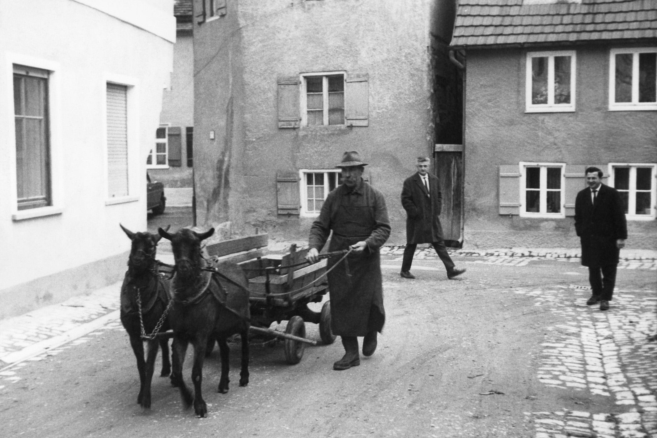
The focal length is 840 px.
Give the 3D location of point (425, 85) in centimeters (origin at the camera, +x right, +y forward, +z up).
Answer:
(224, 1956, 309)

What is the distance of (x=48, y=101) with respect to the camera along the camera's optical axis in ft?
39.8

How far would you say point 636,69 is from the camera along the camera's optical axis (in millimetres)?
18203

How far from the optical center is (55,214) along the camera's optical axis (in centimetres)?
1206

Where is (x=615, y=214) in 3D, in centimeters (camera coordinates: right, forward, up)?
(385, 1134, 5)

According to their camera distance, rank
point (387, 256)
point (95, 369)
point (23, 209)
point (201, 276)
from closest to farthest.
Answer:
1. point (201, 276)
2. point (95, 369)
3. point (23, 209)
4. point (387, 256)

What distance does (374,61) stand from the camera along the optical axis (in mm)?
19750

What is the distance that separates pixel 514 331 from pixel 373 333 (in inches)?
86.3

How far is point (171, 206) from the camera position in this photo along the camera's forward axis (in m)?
32.8

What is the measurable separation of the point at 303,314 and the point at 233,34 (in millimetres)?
12884

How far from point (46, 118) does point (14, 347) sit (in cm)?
394

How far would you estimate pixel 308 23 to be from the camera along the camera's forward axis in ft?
66.1

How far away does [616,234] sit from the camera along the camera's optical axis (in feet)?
37.2

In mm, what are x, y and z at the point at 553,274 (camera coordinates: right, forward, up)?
(3958, 14883, -986)

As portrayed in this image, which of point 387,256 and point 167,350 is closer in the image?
point 167,350

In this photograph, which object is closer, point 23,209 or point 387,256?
point 23,209

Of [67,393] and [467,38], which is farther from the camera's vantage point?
[467,38]

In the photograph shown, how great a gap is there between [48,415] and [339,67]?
14284 mm

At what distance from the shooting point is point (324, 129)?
2022 centimetres

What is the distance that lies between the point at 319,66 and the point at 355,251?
1240 centimetres

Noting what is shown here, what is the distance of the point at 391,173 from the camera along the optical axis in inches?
783

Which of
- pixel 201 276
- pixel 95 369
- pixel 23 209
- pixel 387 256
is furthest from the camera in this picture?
pixel 387 256

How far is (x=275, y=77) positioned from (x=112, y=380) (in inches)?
525
